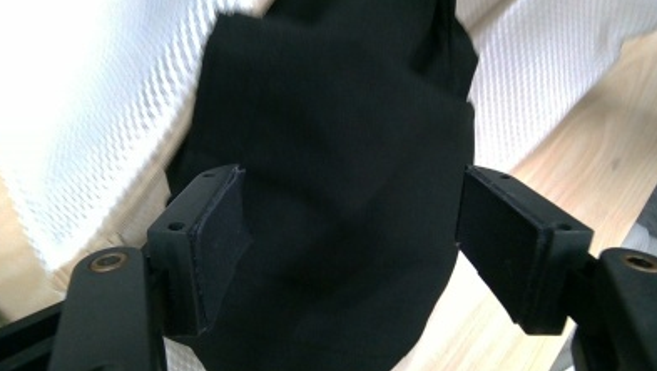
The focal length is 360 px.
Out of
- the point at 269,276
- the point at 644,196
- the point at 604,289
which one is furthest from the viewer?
the point at 644,196

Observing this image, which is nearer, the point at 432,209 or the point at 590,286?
the point at 590,286

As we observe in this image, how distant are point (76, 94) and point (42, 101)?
0.016m

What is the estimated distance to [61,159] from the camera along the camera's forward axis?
6.95 inches

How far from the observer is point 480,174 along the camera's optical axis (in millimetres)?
101

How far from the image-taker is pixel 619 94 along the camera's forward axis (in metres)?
0.278

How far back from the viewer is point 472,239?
4.04 inches

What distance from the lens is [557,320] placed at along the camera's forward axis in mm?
77

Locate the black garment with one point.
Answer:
(343,141)

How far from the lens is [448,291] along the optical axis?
0.211 m

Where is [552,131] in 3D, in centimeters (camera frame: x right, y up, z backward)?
(16.0, 3.9, -25.8)

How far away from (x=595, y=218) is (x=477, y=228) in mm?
200

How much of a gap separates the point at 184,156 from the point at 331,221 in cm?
8.1

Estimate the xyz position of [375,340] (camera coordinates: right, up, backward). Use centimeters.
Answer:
(2.5, -8.2, -19.0)

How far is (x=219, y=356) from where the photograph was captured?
175 millimetres

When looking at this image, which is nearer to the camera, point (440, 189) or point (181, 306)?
point (181, 306)

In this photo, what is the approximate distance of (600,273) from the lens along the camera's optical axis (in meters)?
0.067
